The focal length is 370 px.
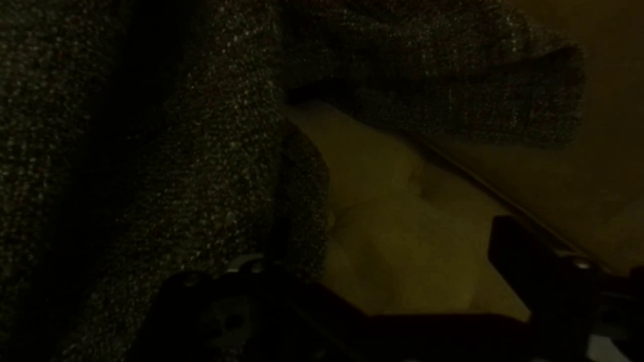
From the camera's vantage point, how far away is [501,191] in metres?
0.357

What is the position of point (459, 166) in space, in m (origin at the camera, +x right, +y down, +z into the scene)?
(0.130, -0.016, 0.353)

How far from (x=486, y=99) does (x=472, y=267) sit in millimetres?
142

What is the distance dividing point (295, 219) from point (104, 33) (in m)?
0.129

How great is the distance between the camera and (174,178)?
0.174 m

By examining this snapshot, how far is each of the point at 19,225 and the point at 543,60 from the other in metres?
0.312

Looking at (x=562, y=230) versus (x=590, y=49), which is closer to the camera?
(x=590, y=49)

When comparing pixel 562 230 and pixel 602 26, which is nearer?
pixel 602 26

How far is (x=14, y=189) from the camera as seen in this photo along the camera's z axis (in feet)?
0.423

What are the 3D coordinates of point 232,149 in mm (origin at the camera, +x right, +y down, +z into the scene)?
(-43, -16, 175)

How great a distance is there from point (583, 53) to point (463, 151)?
0.386ft

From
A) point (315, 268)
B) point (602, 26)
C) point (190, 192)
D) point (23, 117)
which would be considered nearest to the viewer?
point (23, 117)

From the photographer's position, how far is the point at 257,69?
18.6cm

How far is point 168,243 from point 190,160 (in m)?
0.040

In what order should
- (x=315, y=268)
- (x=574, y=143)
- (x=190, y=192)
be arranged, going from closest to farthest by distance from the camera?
1. (x=190, y=192)
2. (x=315, y=268)
3. (x=574, y=143)

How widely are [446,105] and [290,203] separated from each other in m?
0.164

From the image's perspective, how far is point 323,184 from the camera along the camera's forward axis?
0.804 ft

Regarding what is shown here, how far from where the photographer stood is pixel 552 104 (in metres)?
0.280

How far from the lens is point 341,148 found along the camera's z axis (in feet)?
1.018

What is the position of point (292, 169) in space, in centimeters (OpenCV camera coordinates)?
(-1.9, -0.8, 23.2)

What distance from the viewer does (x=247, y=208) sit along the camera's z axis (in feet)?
0.559

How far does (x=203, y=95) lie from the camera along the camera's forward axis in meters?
0.183

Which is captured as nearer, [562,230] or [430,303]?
[430,303]
